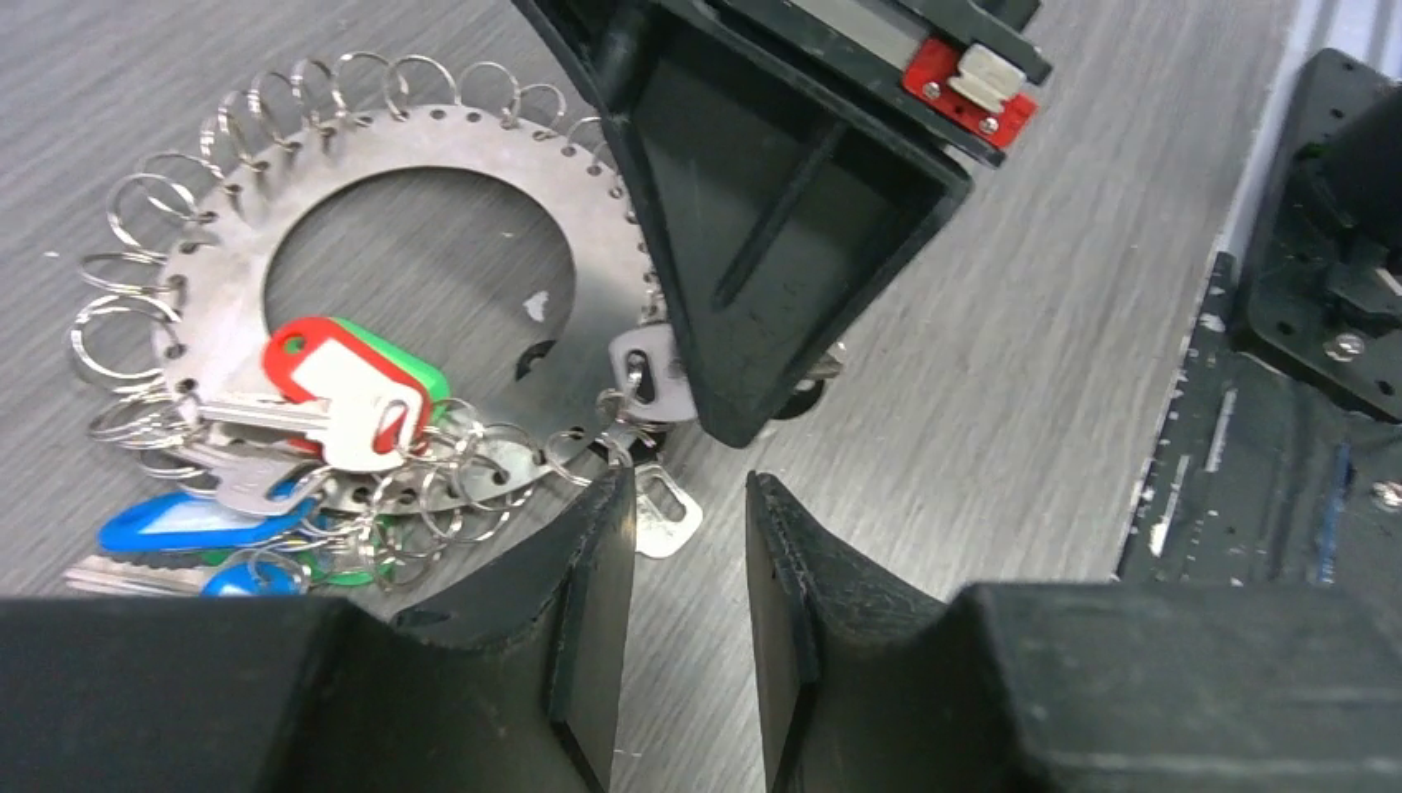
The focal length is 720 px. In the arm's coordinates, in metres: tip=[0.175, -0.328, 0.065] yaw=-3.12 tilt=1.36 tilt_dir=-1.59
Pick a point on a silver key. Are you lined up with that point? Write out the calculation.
Silver key: pixel (663, 532)
Spot straight below the gripper: (658, 551)
Error right in the image ≈ 0.001 m
Error up in the image ≈ 0.005 m
Image right, in the arm's axes = (cos(yaw), sin(yaw)) = (cos(-3.12), sin(-3.12)) = (-1.000, -0.022)
Image up, in the arm's axes = (-sin(yaw), cos(yaw)) = (0.022, -1.000)
Move = error right × image right + error up × image up = 0.001 × (-1.000, -0.022) + 0.005 × (0.022, -1.000) = (-0.001, -0.005) m
Target = tip + move = (0.175, -0.328) + (-0.001, -0.005) = (0.174, -0.333) m
Length of the move = √((-0.001)² + (-0.005)²) = 0.005 m
Lined up (within 0.02 m)? 0.005 < 0.02, so yes
